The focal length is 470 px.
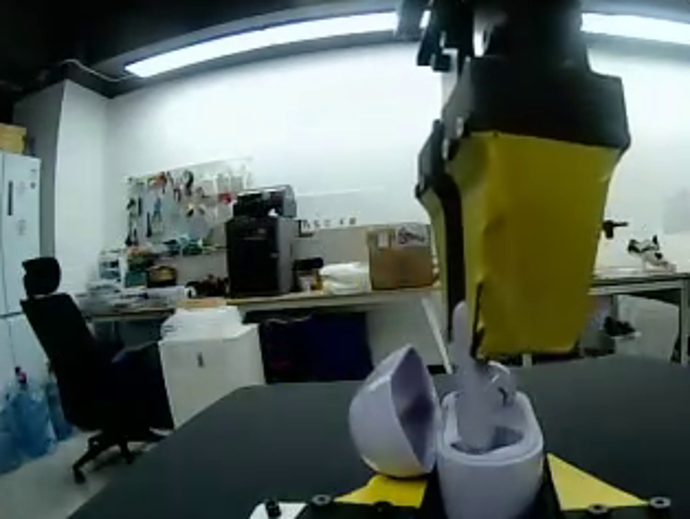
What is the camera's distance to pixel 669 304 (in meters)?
2.228

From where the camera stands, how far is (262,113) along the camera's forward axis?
336.5 cm

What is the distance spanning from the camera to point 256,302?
8.827 feet

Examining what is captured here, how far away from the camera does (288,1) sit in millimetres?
2977

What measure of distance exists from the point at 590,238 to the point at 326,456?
1.375ft

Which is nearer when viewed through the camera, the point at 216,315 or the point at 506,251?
the point at 506,251

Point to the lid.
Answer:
(396, 412)

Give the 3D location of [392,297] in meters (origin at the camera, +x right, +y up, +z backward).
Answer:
(0.250, -0.204, -2.459)

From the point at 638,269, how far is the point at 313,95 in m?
2.505

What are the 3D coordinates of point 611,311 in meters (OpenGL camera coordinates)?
(1.868, -0.364, -2.873)

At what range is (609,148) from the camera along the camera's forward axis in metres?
0.062

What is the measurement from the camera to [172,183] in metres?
3.493

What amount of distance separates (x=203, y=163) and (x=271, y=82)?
784 millimetres

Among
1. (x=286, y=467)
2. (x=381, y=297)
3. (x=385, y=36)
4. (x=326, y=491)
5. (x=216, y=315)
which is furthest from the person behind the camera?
(x=385, y=36)

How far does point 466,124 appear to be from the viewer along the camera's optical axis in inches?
2.55

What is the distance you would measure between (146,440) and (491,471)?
2.806 m

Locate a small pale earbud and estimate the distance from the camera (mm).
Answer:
[469, 352], 78 mm

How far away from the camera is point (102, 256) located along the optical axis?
3.464 m

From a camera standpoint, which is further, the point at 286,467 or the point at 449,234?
the point at 286,467
